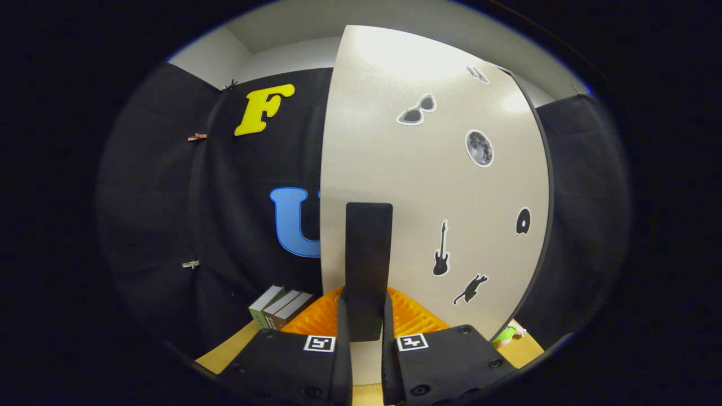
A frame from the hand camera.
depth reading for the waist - waist not visible
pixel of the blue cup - no blue cup visible
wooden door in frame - no
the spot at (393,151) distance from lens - 13 cm
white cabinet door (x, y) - (429,185)
